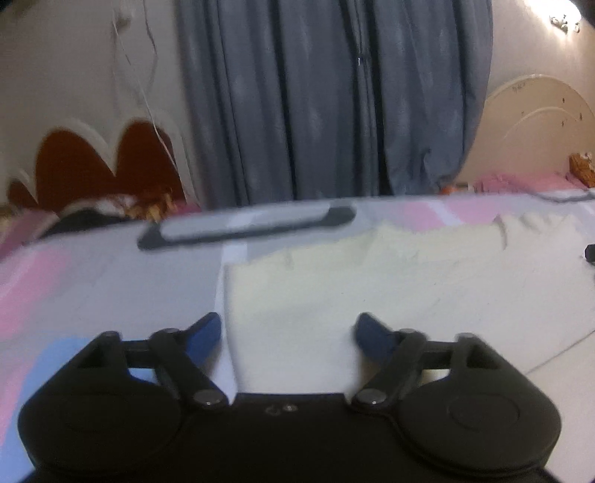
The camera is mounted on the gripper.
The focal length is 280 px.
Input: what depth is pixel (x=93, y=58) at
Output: 812 millimetres
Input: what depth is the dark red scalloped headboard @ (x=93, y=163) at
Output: 1040 millimetres
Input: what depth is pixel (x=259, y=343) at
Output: 159 millimetres
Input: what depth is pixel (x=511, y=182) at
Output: 1103 millimetres
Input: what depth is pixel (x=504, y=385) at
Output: 52 millimetres
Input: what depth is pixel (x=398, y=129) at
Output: 1003 millimetres
